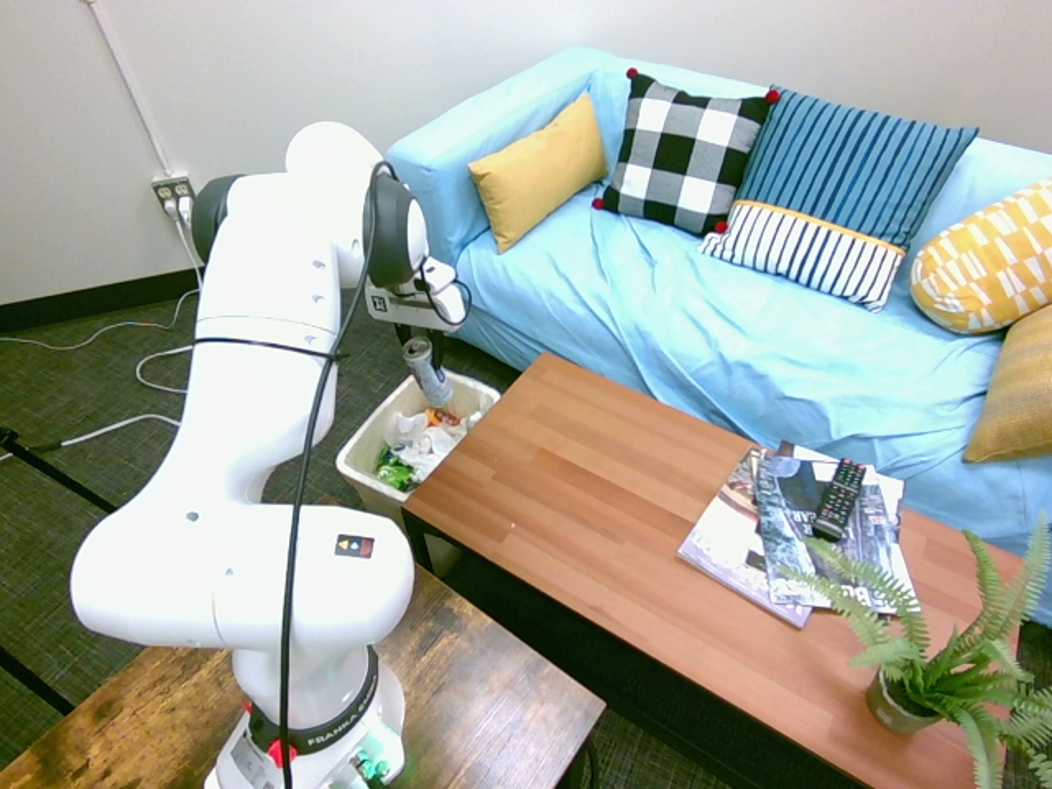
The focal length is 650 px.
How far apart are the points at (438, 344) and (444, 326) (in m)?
0.071
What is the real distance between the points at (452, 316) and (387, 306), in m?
0.144
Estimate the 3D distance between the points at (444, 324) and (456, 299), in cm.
4.9
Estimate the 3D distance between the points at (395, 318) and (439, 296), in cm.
13.2
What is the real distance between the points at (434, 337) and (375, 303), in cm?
12.8
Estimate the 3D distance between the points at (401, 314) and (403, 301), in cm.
2.8
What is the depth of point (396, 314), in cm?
119.1
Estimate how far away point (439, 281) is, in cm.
110.1
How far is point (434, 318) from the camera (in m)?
1.149
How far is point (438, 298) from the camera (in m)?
1.109
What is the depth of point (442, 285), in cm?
110.6
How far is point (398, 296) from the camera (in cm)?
114.3
